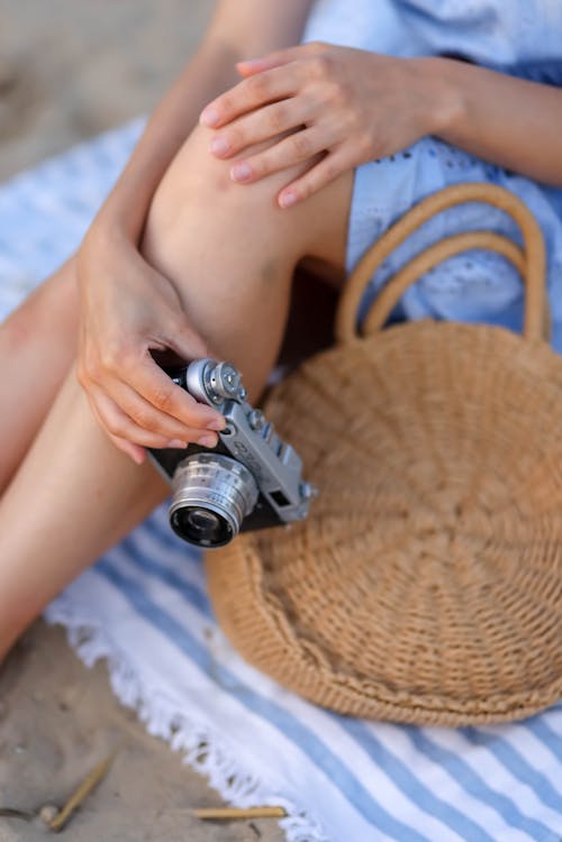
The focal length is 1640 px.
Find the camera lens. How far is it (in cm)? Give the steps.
Location: (210, 499)
Edge pixels: (196, 545), (225, 456)
Apparent span = sqrt((225 - 196)^2 + (545 - 456)^2) = 94 px
Real span ≈ 5.6 cm
Distance = focal length * real span / apparent span = 1640 * 5.6 / 94 = 97.7 cm
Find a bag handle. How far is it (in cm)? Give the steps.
Location: (443, 252)
Edge pixels: (344, 287), (542, 236)
Apparent span = sqrt((542 - 344)^2 + (287 - 236)^2) = 204 px
Real span ≈ 13.9 cm
Distance = focal length * real span / apparent span = 1640 * 13.9 / 204 = 111.7 cm
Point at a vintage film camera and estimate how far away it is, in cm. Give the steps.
Location: (230, 465)
Edge pixels: (206, 359), (244, 530)
Apparent span = sqrt((244 - 206)^2 + (530 - 359)^2) = 175 px
Real span ≈ 10.5 cm
Distance = focal length * real span / apparent span = 1640 * 10.5 / 175 = 98.4 cm
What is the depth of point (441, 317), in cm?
118.4
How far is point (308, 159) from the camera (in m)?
1.044
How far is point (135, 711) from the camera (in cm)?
113.2
